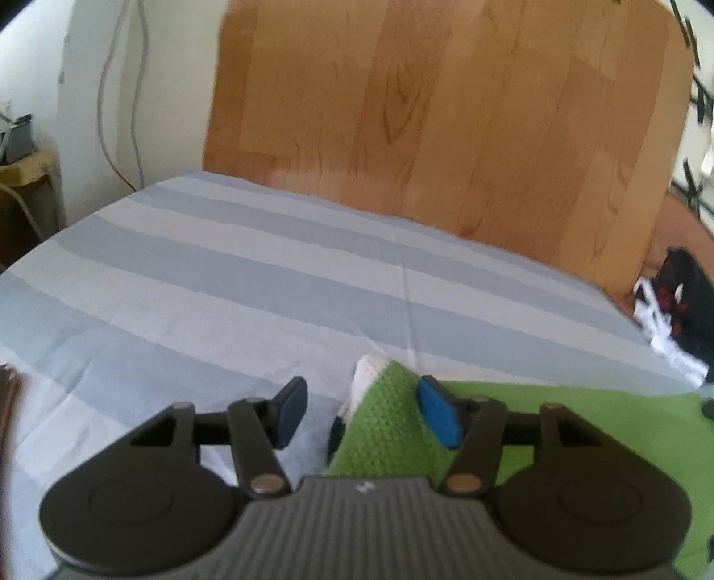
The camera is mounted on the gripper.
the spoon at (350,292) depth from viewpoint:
can't see any spoon
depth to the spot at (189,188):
42.2 cm
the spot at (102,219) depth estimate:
30.3 cm
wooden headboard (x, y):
(446,116)
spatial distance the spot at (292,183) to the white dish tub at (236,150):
not visible
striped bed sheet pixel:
(250,277)
